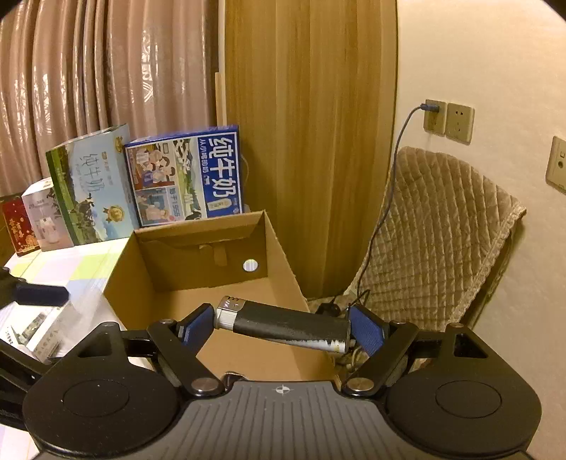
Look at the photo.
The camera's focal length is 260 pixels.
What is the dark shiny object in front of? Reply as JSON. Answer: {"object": "dark shiny object", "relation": "in front of", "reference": "open cardboard box"}
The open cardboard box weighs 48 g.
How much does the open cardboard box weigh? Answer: 48 g
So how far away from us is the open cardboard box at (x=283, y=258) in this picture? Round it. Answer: 30 centimeters.
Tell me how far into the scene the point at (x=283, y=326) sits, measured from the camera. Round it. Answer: 13 centimeters.
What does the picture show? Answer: A black gripper holds a dark, shiny object with a silvery end in front of an open cardboard box, with colourful boxes or books, curtains and a wall with sockets behind.
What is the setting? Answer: Indoors, in a room with curtains
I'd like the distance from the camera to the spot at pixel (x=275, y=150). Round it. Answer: 69 centimeters.
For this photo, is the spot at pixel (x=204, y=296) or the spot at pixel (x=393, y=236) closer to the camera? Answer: The spot at pixel (x=204, y=296).
